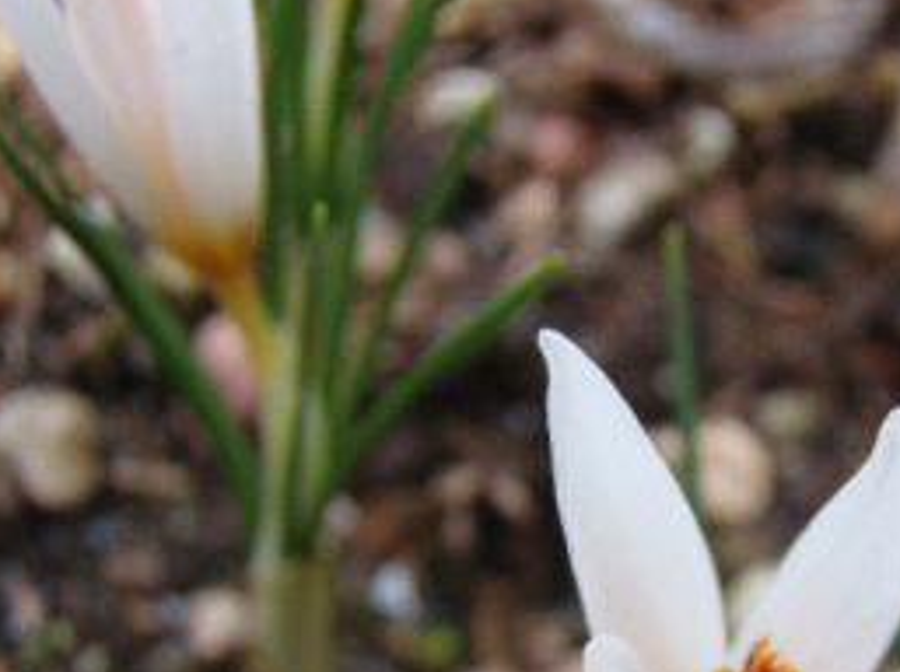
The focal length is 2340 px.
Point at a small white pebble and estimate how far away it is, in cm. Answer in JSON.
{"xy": [47, 446], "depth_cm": 19.0}
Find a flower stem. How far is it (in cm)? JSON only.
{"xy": [295, 652], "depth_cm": 17.3}
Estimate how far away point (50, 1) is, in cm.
14.0
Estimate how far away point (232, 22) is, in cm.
14.0
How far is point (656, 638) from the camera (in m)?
0.146
